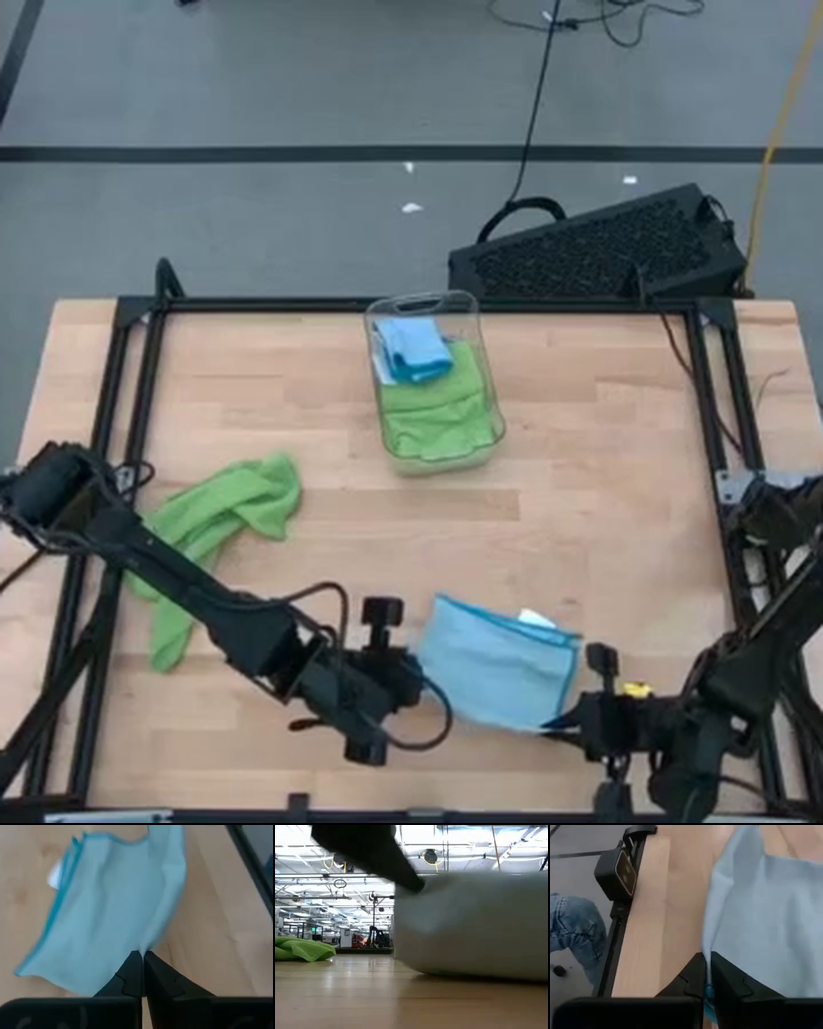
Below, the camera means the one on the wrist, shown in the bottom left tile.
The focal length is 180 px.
How far do you reckon the cloth @ x=112, y=910 is from the spot at x=92, y=888? Reply in plain English. In the real scene, the cloth @ x=112, y=910 and the spot at x=92, y=888 are separated by 1.5 inches, point to point.
please estimate depth for the cloth @ x=112, y=910
Reply in plain English. Seen from the camera, the cloth @ x=112, y=910 lies at a depth of 8.2 inches.
Range to the spot at x=23, y=969? Reply in plain English. Seen from the camera, the spot at x=23, y=969 lies at a depth of 7.3 inches.
What's the range from the camera to the spot at x=141, y=916? Reply in plain English. The camera sees the spot at x=141, y=916 at a depth of 7.7 inches.
